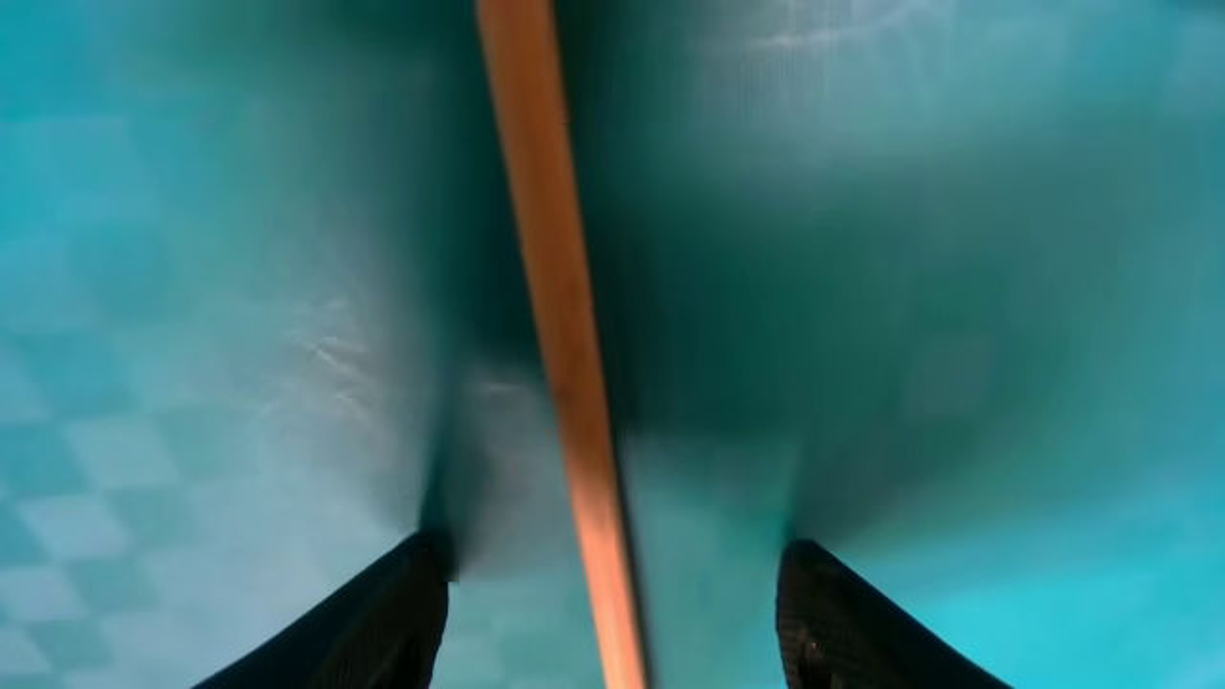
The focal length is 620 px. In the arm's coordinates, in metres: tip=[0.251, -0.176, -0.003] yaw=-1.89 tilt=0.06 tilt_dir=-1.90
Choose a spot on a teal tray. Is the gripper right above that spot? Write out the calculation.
Teal tray: pixel (957, 286)
Going straight down, the gripper lands at: (608, 556)
Gap right in the image ≈ 0.045 m
Gap up in the image ≈ 0.044 m
Image right, in the arm's axes = (cos(yaw), sin(yaw)) = (cos(-1.89), sin(-1.89)) = (-0.314, -0.949)
Image up, in the arm's axes = (-sin(yaw), cos(yaw)) = (0.949, -0.314)
Move = gap right × image right + gap up × image up = 0.045 × (-0.314, -0.949) + 0.044 × (0.949, -0.314) = (0.028, -0.057) m
Target = tip + move = (0.251, -0.176) + (0.028, -0.057) = (0.279, -0.233) m
Distance to move = √(0.028² + (-0.057)²) = 0.064 m
Lined up (within 0.02 m)? 0.064 ≥ 0.02, so no
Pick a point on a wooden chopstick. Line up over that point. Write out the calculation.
Wooden chopstick: pixel (577, 383)
Going straight down, the gripper lands at: (608, 556)
Gap right in the image ≈ -0.004 m
Gap up in the image ≈ 0.030 m
Image right, in the arm's axes = (cos(yaw), sin(yaw)) = (cos(-1.89), sin(-1.89)) = (-0.314, -0.949)
Image up, in the arm's axes = (-sin(yaw), cos(yaw)) = (0.949, -0.314)
Move = gap right × image right + gap up × image up = -0.004 × (-0.314, -0.949) + 0.030 × (0.949, -0.314) = (0.030, -0.006) m
Target = tip + move = (0.251, -0.176) + (0.030, -0.006) = (0.281, -0.182) m
Distance to move = √(0.030² + (-0.006)²) = 0.031 m
Lined up to begin with (within 0.02 m)? 0.031 ≥ 0.02, so no
